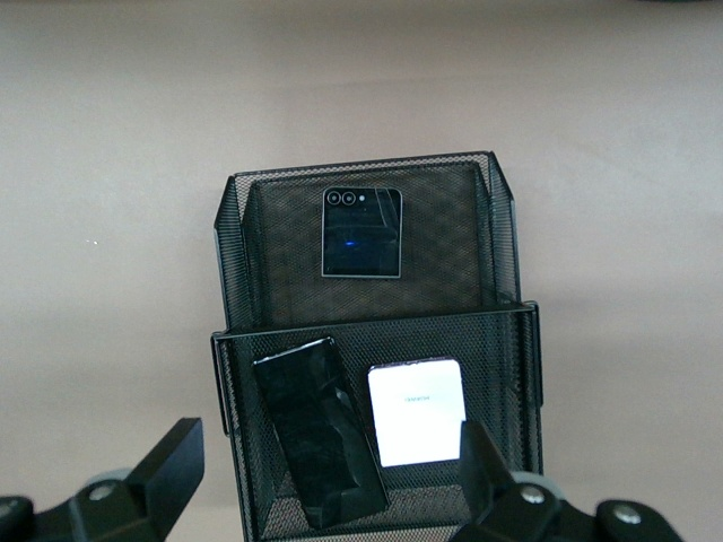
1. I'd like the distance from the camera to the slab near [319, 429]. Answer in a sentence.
The slab near [319, 429] is at a depth of 35.8 centimetres.
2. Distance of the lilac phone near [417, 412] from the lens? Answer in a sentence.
The lilac phone near [417, 412] lies at roughly 35.2 centimetres from the camera.
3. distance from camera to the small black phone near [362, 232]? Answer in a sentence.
The small black phone near [362, 232] lies at roughly 39.8 centimetres from the camera.
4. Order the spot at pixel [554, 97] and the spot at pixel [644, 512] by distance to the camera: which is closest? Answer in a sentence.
Of the spot at pixel [554, 97] and the spot at pixel [644, 512], the one in front from the camera's view is the spot at pixel [644, 512].
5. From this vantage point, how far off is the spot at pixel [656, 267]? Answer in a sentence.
The spot at pixel [656, 267] has a depth from the camera of 47.8 centimetres.
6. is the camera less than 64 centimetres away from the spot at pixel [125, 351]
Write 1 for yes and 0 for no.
1
